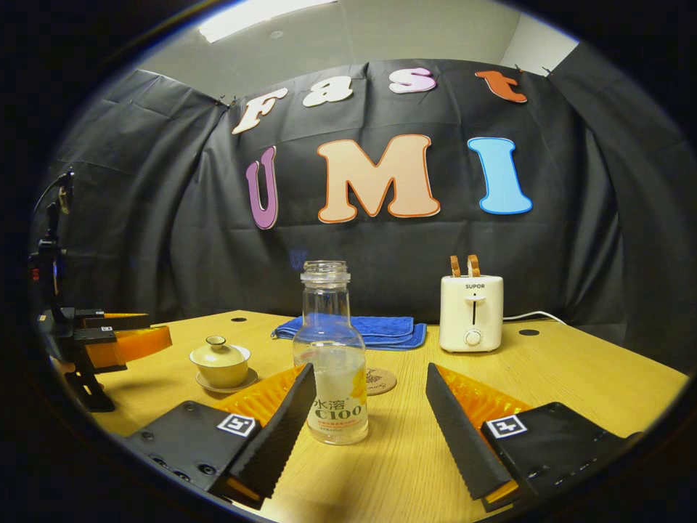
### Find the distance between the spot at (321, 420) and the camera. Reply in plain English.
Maybe 15.2 cm.

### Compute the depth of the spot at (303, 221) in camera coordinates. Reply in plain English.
It's 77.6 cm away.

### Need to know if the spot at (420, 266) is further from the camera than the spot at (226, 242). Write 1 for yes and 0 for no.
0

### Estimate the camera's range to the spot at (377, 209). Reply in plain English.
Its depth is about 66.6 cm.

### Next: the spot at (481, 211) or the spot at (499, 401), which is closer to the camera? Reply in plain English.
Pretty sure it's the spot at (499, 401).

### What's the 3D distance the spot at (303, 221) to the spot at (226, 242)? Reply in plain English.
The distance is about 44.4 cm.

